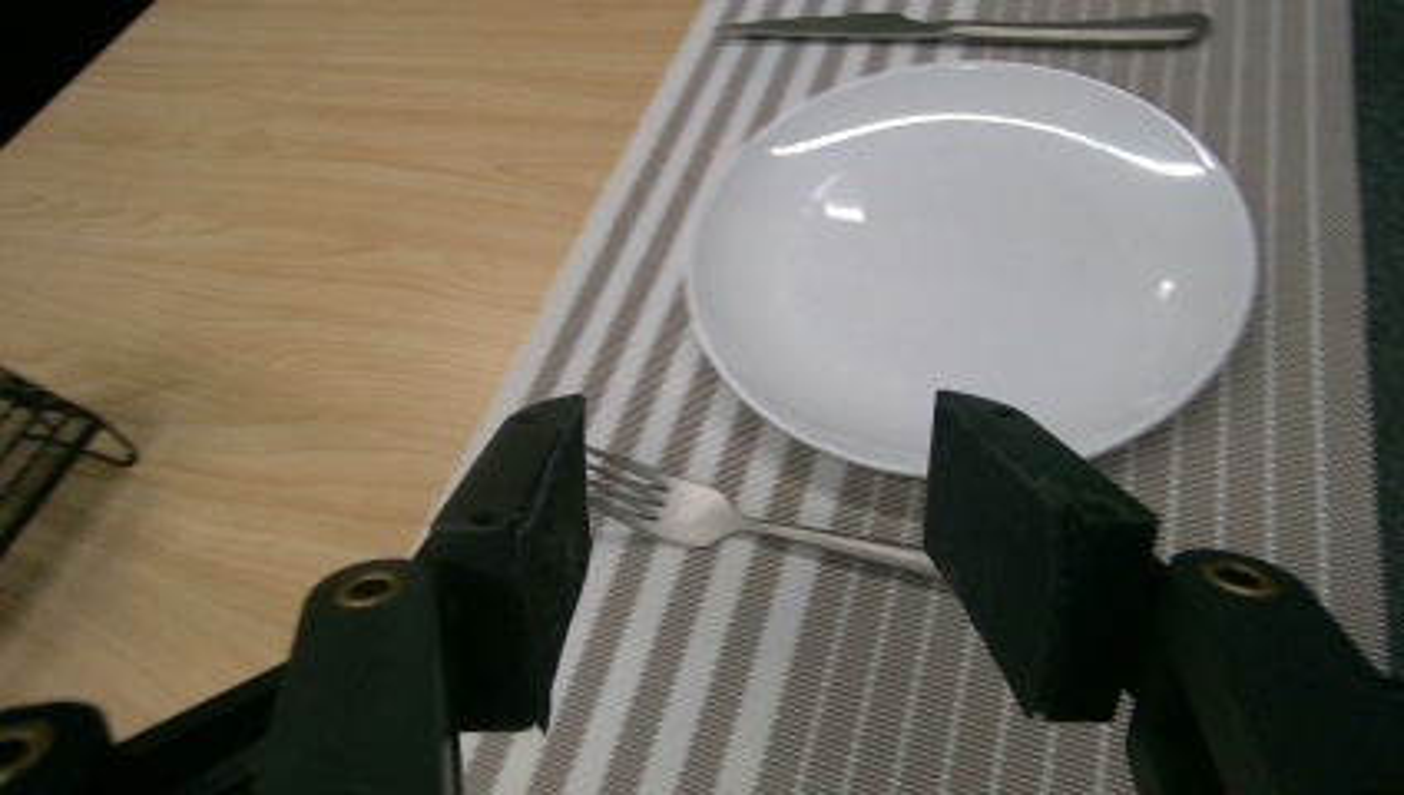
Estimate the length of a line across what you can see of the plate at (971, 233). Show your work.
Physical size ≈ 20.0 cm
Opposite edges: (686, 298), (1252, 232)
Apparent size = √((1252 - 686)² + (298 - 232)²) = 570 px
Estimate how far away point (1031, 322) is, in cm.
26.5
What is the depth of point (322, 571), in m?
0.282
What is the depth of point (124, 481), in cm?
32.8
